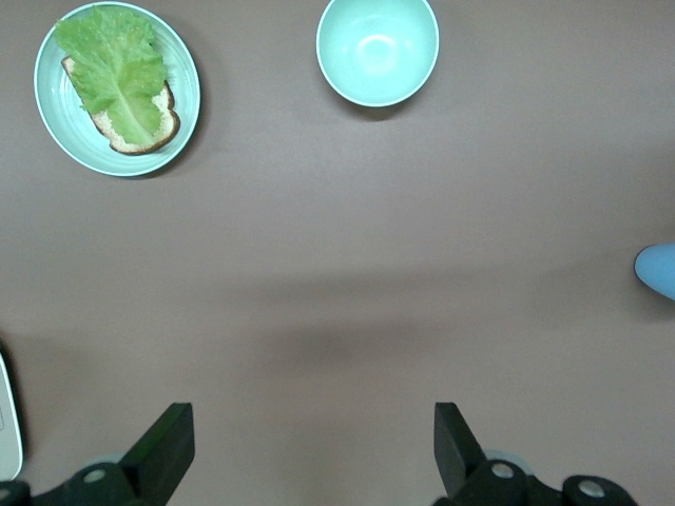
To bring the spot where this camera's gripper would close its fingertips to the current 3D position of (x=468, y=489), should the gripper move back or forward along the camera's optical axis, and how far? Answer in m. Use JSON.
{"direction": "back", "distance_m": 0.066}

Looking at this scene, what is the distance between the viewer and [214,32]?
0.49 m

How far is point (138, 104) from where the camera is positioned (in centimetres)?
47.6

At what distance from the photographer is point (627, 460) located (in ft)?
1.89

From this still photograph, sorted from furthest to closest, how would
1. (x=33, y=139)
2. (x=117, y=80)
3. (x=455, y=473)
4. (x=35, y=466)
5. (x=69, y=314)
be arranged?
(x=35, y=466)
(x=69, y=314)
(x=33, y=139)
(x=117, y=80)
(x=455, y=473)

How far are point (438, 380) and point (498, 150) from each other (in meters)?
0.31

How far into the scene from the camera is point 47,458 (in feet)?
1.94

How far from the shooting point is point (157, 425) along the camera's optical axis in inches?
5.17

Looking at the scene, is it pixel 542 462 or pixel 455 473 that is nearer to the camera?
pixel 455 473

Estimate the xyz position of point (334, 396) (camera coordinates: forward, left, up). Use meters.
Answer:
(0.568, 0.008, -0.194)

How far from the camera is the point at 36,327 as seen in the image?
0.56 meters

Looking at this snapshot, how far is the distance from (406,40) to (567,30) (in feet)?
0.64

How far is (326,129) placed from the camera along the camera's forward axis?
510 millimetres

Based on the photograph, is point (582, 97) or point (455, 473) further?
point (582, 97)

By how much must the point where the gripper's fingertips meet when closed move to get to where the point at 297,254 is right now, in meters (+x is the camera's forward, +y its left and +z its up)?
(0.372, 0.046, 0.066)

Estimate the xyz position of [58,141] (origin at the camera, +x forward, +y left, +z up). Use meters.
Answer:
(0.495, 0.345, 0.142)

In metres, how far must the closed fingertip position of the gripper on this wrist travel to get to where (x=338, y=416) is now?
0.44

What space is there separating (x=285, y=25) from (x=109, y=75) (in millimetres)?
215

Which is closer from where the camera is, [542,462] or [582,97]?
[582,97]

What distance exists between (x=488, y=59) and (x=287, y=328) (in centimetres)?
42.5

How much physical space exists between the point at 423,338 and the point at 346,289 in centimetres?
12.5

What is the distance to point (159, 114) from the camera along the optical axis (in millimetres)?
488

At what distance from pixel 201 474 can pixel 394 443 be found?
285mm

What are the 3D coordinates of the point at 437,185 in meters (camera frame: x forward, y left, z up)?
(0.518, -0.122, 0.092)

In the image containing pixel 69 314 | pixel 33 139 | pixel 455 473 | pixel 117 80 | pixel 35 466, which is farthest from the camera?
pixel 35 466

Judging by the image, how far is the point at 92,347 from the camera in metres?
0.56

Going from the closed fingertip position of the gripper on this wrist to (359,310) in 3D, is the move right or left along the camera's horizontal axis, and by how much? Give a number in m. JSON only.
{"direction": "right", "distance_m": 0.035}
